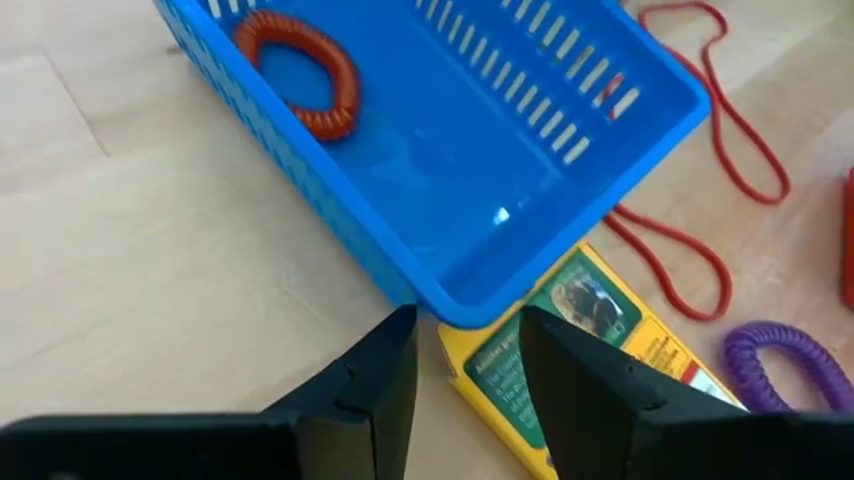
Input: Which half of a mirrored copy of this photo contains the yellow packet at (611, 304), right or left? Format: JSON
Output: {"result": "left"}
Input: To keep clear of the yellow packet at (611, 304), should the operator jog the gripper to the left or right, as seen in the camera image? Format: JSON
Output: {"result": "left"}
